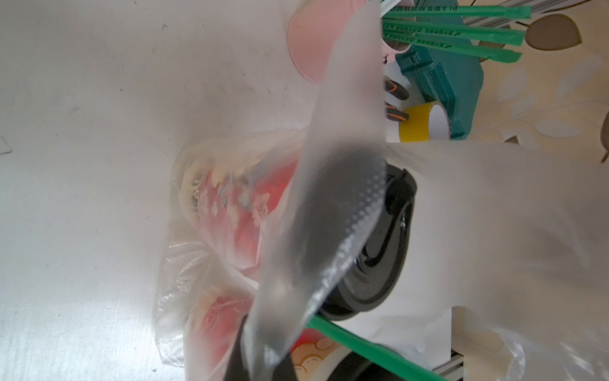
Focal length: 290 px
Query: What is the distance between the spot at pixel <0, 195> and the spot at pixel <5, 29>, measured point to point (meters)? Format: JSON
Result: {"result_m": 0.11}
Query: If I'm looking through this camera, how far away is the spot at pixel <5, 29> (meters)? Format: JSON
Result: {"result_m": 0.17}
Query: Quick one: the spot at pixel <126, 144> nearer the lens than the spot at pixel <39, 193>? Format: JSON
Result: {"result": false}
Query: What's the range from the camera to the spot at pixel <161, 332> (meters)? Format: JSON
Result: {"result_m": 0.25}
